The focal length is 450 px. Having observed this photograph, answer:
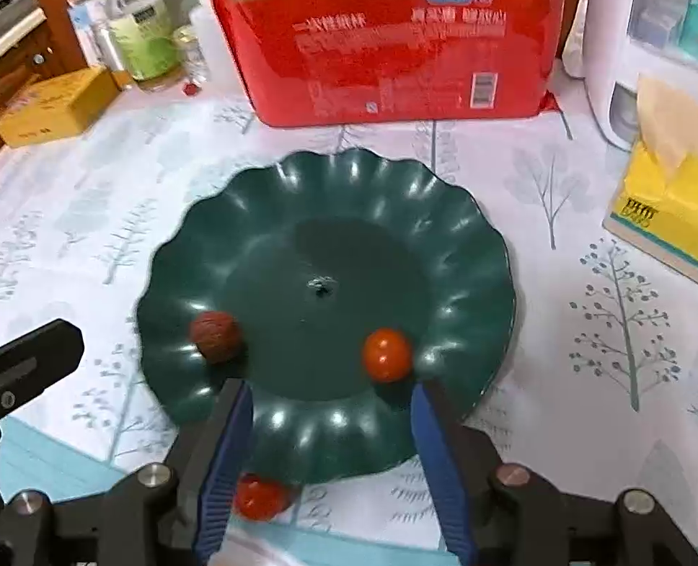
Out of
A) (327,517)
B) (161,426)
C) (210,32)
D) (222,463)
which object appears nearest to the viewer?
(222,463)

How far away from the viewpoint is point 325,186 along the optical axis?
0.330 m

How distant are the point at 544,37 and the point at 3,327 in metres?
0.532

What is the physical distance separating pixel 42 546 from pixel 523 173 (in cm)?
37.2

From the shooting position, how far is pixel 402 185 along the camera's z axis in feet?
1.040

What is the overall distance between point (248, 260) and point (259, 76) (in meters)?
0.167

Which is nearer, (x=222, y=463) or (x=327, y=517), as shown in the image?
(x=222, y=463)

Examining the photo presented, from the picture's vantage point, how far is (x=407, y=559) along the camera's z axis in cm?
19.6

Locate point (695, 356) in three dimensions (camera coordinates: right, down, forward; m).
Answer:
(0.238, 0.051, 0.230)

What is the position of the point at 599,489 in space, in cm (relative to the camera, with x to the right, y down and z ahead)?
(14.2, 11.6, 20.0)

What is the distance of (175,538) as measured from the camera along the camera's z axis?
0.211ft

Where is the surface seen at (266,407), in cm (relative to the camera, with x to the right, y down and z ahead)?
(-4.8, 7.3, 24.7)

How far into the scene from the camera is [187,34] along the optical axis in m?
0.445

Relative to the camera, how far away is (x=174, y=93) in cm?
48.2

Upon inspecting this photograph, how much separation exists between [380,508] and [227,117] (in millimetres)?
395

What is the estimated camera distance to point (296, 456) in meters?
0.219

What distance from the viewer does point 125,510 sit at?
0.210ft

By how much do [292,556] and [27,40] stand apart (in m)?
1.696

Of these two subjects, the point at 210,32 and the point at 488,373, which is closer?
the point at 488,373

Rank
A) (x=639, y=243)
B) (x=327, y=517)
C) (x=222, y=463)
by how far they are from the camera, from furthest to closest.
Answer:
(x=639, y=243), (x=327, y=517), (x=222, y=463)

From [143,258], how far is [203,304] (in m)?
0.088

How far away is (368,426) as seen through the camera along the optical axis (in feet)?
0.757

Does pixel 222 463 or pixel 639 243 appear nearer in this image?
pixel 222 463
